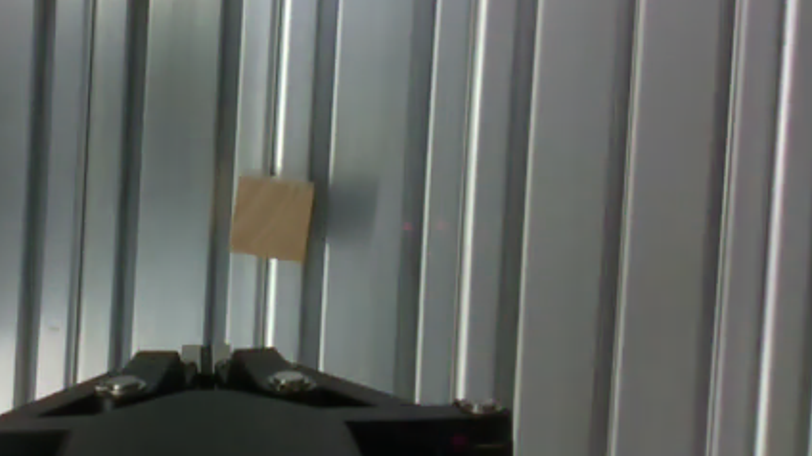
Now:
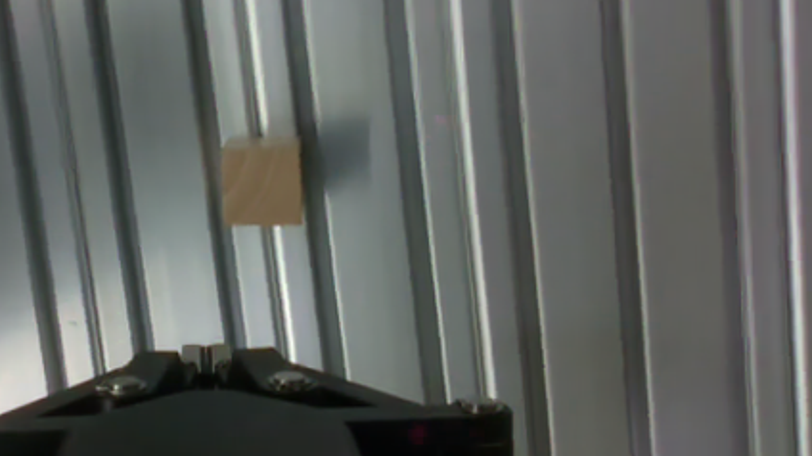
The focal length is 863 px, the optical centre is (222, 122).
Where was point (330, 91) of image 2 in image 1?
[346, 148]
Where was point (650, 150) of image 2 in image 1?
[638, 253]
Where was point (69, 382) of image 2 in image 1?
[37, 386]
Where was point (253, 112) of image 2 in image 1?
[270, 152]
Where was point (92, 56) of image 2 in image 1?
[125, 69]
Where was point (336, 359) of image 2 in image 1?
hidden
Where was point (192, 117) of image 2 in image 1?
[209, 145]
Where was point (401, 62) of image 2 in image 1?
[418, 128]
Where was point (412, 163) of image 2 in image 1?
[412, 227]
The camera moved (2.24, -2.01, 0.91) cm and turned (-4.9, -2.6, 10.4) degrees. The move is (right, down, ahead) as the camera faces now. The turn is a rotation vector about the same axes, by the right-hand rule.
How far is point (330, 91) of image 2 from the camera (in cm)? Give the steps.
In image 1: (346, 148)
Lens distortion: small
Corrected for the turn = (346, 148) rotated by (4.9, 2.6, -10.4) degrees = (382, 48)
Disparity in x = 382 − 330 = 52 px
Pixels from centre = 382 − 222 = 160 px
Depth = (focal length × move right − pixels from centre × move ahead) / disparity = (863 × 2.24 − 160 × 0.91) / 52 = (1933.12 − 145.6) / 52 = 1787.52 / 52 = 34.4 cm
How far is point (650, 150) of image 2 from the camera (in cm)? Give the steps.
In image 1: (638, 253)
Lens distortion: small
Corrected for the turn = (638, 253) rotated by (4.9, 2.6, -10.4) degrees = (695, 99)
Disparity in y = 99 − 150 = -51 px
Pixels from centre = 99 − 122 = -23 px
Depth = (focal length × move down − pixels from centre × move ahead) / disparity = (863 × (-2.01) − (-23) × 0.91) / (-51) = (-1734.63 − (-20.93)) / (-51) = -1713.7 / (-51) = 33.6 cm
